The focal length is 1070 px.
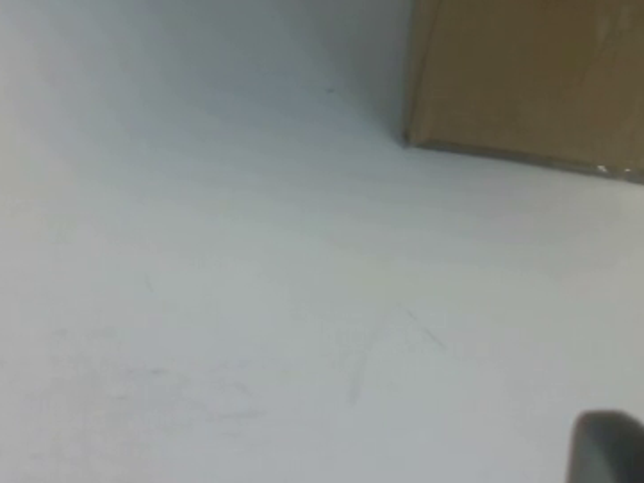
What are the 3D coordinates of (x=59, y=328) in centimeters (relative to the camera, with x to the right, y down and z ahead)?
(-7.3, 2.5, 29.7)

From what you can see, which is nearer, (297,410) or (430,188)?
(297,410)

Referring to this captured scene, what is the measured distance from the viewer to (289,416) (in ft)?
0.925

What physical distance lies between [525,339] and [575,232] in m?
0.057

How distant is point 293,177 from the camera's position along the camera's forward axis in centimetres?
36.5

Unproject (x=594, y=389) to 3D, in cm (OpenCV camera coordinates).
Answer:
(7.4, 4.1, 30.3)

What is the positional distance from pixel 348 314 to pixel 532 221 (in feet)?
0.263

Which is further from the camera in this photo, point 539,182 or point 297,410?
point 539,182

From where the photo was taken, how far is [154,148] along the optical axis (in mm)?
370

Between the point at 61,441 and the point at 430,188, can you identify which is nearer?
the point at 61,441

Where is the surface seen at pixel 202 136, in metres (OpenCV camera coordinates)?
(-0.042, -0.037, 0.379)

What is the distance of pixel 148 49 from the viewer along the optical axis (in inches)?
16.60

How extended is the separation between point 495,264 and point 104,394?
0.130 metres

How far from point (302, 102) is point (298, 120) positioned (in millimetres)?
12

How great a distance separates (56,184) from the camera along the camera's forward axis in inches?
13.70

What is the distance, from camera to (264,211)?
1.145 ft

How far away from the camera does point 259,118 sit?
1.282ft

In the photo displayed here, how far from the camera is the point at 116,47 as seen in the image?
16.55 inches

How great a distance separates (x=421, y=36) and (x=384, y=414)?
0.142 meters

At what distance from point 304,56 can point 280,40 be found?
0.046 ft

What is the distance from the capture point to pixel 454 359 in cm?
30.6
